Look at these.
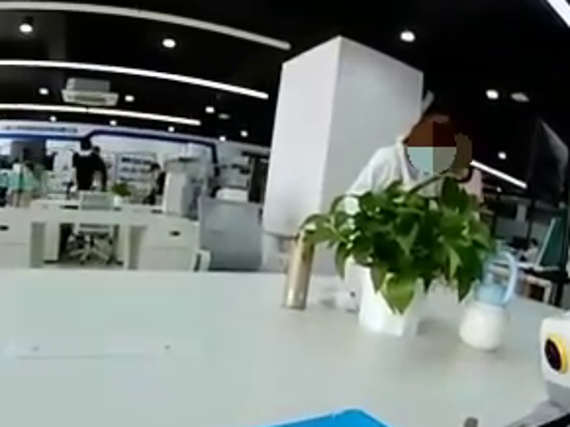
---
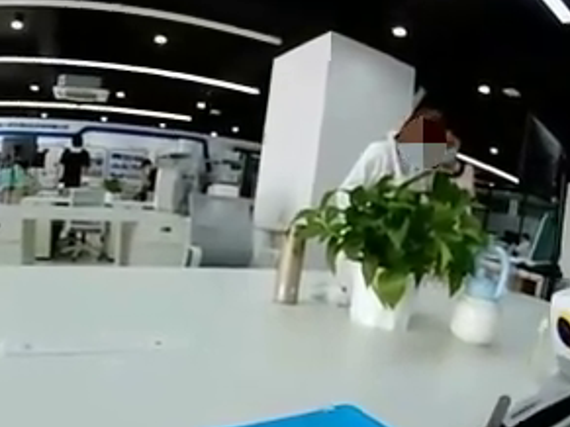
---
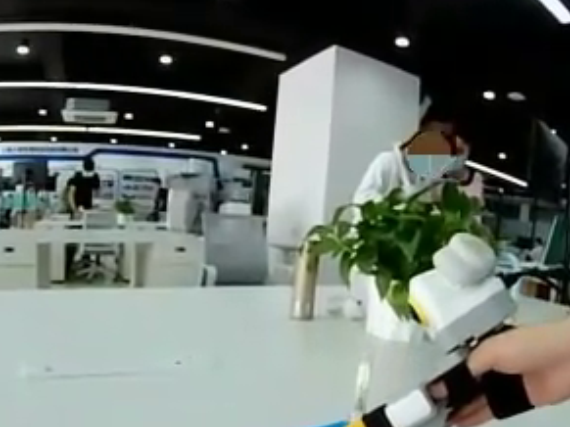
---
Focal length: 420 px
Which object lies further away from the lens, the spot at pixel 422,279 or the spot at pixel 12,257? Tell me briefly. Farther: the spot at pixel 12,257
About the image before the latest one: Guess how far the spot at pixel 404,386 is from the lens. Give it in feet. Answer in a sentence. I'd estimate 1.8 feet.
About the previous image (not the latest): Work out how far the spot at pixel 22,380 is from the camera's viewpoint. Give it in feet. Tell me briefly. Maybe 1.3 feet.
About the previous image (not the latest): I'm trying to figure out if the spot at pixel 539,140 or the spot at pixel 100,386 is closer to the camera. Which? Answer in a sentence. The spot at pixel 100,386 is nearer the lens.
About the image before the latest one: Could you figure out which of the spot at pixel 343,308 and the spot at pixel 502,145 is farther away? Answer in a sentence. It's the spot at pixel 502,145.
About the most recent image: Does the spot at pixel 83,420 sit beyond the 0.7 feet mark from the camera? Yes.
